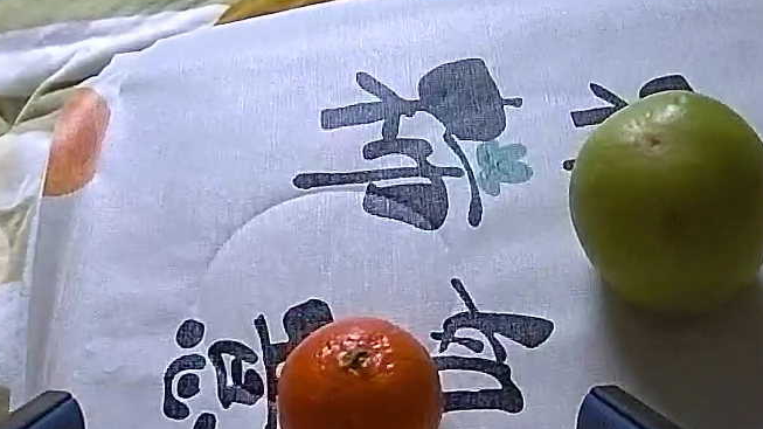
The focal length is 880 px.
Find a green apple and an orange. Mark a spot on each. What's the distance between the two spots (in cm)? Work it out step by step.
Green apple: pixel (672, 181), depth ≈ 18.5 cm
Orange: pixel (360, 393), depth ≈ 18.0 cm
Difference in the image plane ≈ 8.3 cm
Depth difference = 18.5 - 18.0 = 0.5 cm
Straight-line distance = √(difference in the image plane² + depth difference²) = √(8.3² + 0.5²) = 8.3 cm
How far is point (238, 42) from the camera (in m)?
0.314
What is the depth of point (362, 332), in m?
0.189
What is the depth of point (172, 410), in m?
0.215
